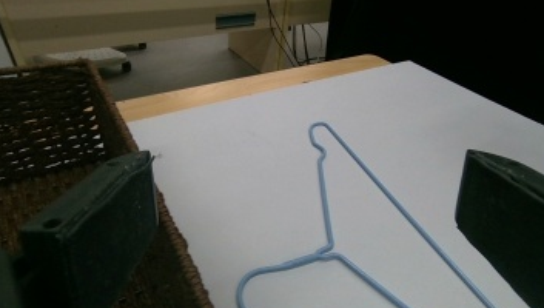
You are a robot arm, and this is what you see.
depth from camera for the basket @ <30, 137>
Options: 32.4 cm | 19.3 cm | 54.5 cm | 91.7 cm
32.4 cm
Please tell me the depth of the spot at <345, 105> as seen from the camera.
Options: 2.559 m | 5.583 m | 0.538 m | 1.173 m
0.538 m
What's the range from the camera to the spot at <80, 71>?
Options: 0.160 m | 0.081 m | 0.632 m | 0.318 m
0.318 m
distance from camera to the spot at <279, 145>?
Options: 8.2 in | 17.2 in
17.2 in
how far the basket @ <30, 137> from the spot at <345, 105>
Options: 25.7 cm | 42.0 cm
42.0 cm
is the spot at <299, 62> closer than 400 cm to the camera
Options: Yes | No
Yes
